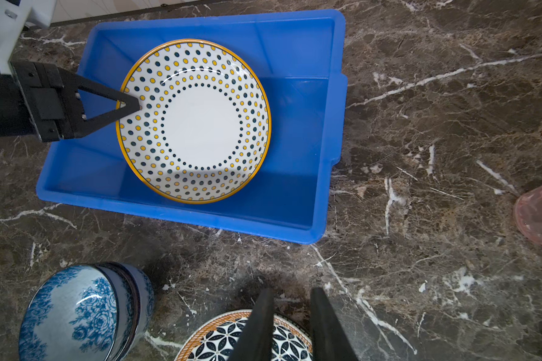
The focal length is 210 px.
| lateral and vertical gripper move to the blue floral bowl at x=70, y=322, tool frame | 11 in left and 7 in down. |
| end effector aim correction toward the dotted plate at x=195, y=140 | 6 in left and 0 in up. |
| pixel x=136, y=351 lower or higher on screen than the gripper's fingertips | Lower. |
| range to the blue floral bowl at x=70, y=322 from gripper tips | 13 in. |
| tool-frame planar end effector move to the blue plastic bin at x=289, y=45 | 0 in left and 5 in up. |
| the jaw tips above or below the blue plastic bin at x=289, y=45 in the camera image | Below. |
